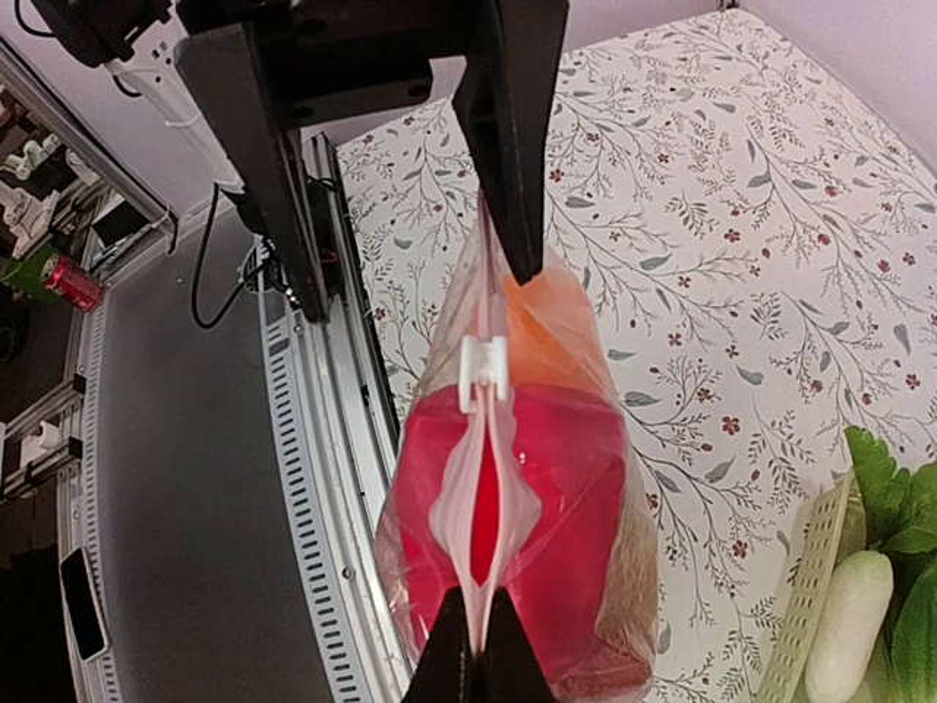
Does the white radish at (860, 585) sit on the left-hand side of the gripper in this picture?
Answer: Nope.
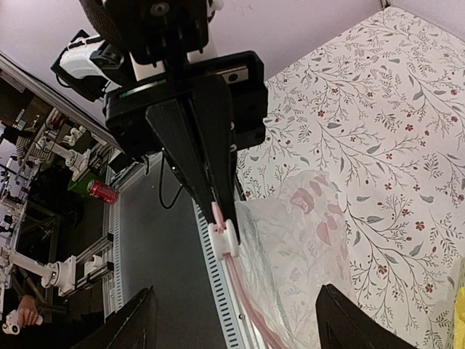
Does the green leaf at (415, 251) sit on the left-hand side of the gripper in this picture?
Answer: Nope.
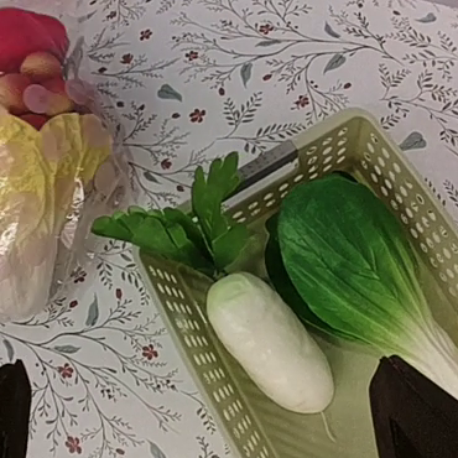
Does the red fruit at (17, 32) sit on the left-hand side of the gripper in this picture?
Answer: Yep.
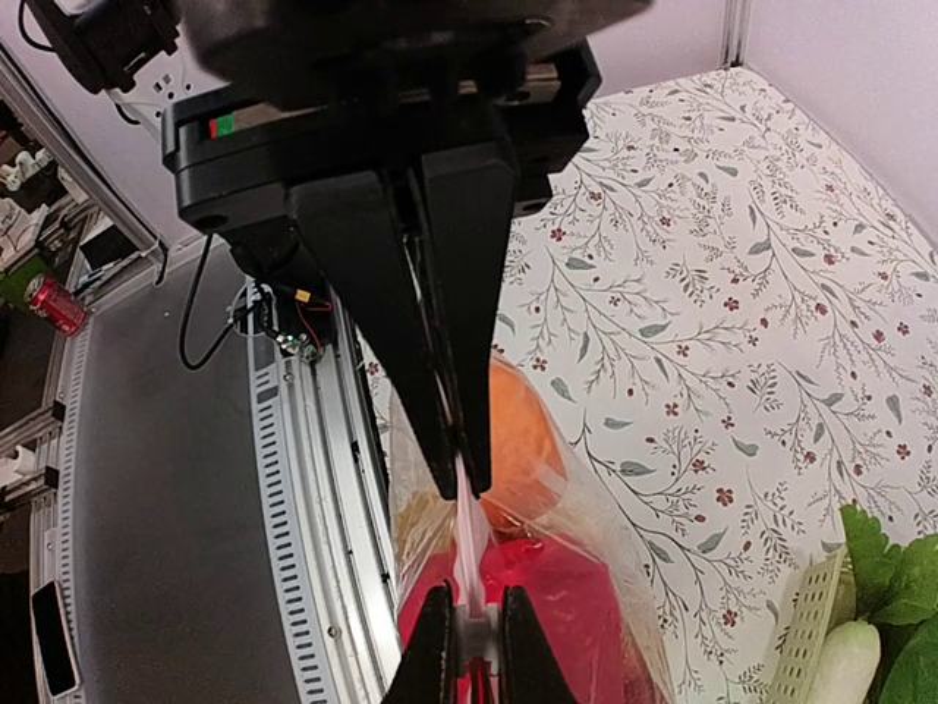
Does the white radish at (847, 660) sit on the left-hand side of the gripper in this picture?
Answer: Nope.
